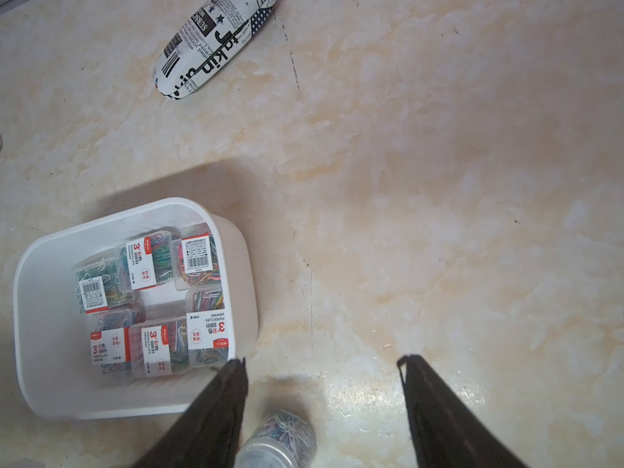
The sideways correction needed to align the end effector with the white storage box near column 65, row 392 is 0.27 m to the left.
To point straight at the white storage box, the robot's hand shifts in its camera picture down.
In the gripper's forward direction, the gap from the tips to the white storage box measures 0.11 m.
